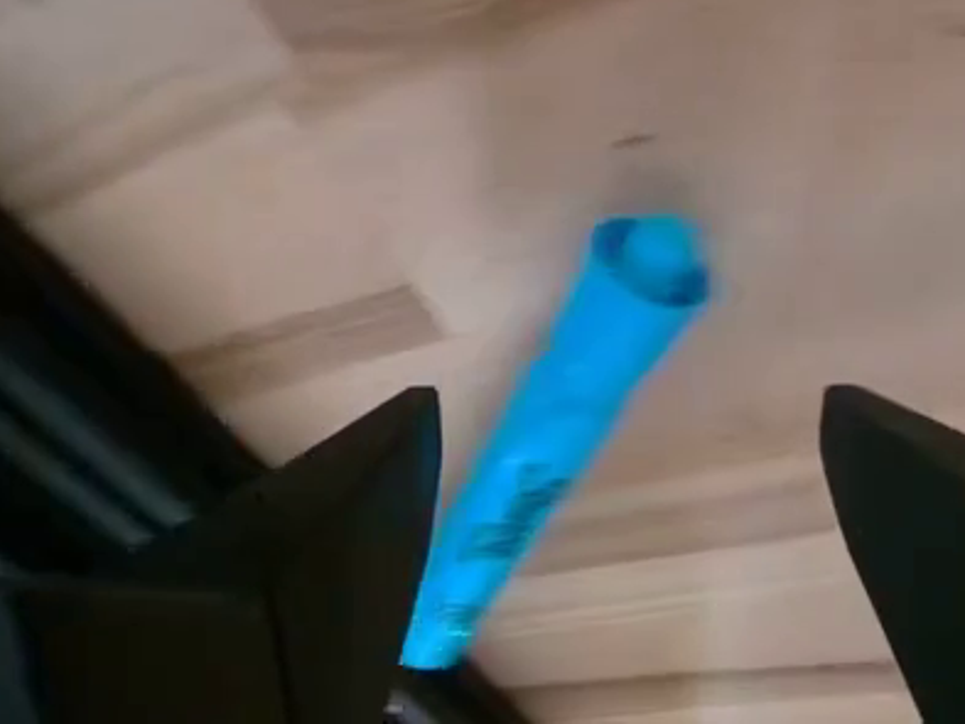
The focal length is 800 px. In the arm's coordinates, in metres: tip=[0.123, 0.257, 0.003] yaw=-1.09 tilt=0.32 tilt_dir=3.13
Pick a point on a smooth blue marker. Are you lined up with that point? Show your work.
Smooth blue marker: pixel (570, 393)
Going straight down, the gripper lands at: (642, 400)
Gap right in the picture ≈ -0.010 m
Gap up in the picture ≈ 0.002 m
Picture right, in the arm's axes = (cos(yaw), sin(yaw)) = (cos(-1.09), sin(-1.09)) = (0.462, -0.887)
Picture up, in the arm's axes = (-sin(yaw), cos(yaw)) = (0.887, 0.462)
Move = gap right * picture right + gap up * picture up = -0.010 * (0.462, -0.887) + 0.002 * (0.887, 0.462) = (-0.003, 0.010) m
New position = tip + move = (0.123, 0.257) + (-0.003, 0.010) = (0.120, 0.267) m
Distance to move = sqrt((-0.003)^2 + 0.010^2) = 0.010 m
Lined up (within 0.02 m)? 0.010 < 0.02, so yes
